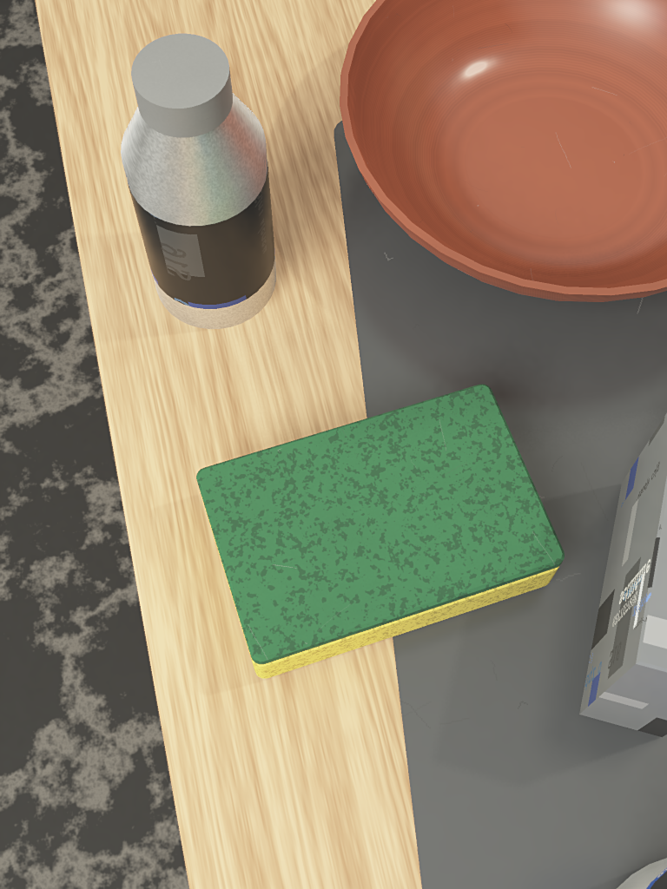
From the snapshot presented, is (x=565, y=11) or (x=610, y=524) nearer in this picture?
(x=610, y=524)

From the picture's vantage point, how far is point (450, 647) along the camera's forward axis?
37.0 centimetres

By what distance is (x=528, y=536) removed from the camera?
358mm

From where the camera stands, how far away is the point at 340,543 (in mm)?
357

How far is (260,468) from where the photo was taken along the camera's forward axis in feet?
1.21

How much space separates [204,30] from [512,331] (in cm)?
20.3

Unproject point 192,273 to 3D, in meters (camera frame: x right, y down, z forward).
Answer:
(-0.051, -0.061, 0.388)

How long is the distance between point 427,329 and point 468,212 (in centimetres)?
5.6

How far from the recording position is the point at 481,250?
0.43 metres

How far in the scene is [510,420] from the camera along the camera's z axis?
40.6 cm

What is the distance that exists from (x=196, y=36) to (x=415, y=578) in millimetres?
185

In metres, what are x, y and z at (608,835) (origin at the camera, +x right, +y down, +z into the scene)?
(0.088, 0.125, 0.345)

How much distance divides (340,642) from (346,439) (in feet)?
0.23

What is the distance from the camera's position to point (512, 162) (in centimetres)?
45.2

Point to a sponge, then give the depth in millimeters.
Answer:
(377,529), 359 millimeters

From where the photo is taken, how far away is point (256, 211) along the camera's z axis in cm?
37.2

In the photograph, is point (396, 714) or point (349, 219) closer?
point (396, 714)
